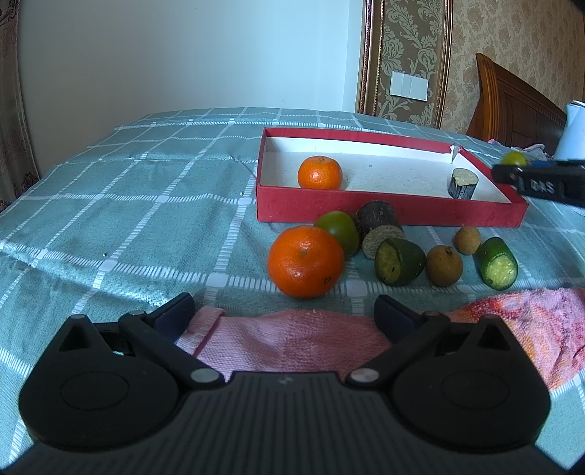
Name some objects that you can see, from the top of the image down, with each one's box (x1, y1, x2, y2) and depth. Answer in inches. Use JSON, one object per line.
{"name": "red cardboard box", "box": [256, 128, 528, 227], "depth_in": 12.9}
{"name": "wood log piece", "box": [448, 168, 479, 200], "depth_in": 10.4}
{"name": "wood log piece", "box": [357, 200, 405, 260], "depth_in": 7.3}
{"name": "green lime", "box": [314, 211, 360, 257], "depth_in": 7.0}
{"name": "green cucumber piece", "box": [475, 237, 518, 290], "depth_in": 6.3}
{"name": "green cucumber piece", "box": [374, 238, 426, 286], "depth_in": 6.2}

